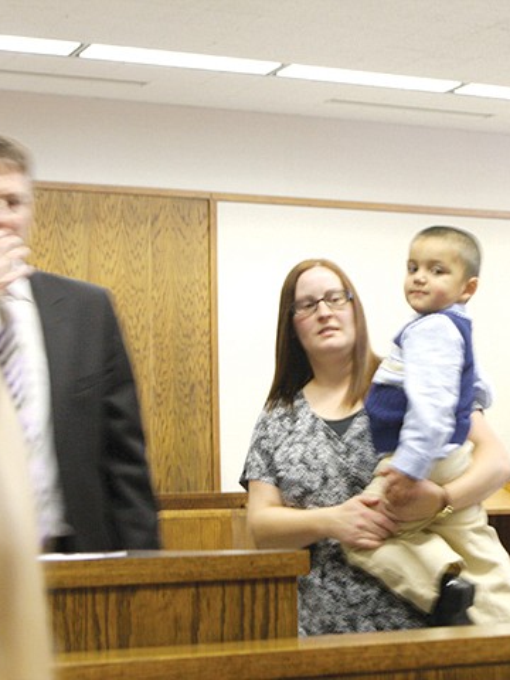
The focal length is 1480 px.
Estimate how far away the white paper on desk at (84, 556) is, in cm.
235.7
